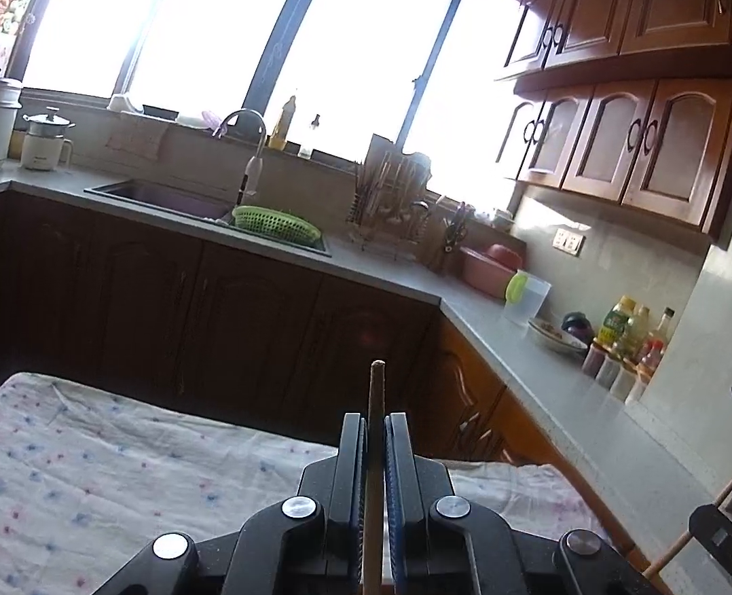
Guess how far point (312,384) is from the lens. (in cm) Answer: 127.5 centimetres
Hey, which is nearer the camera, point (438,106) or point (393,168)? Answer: point (393,168)
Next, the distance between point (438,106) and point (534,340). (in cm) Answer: 120.6 centimetres
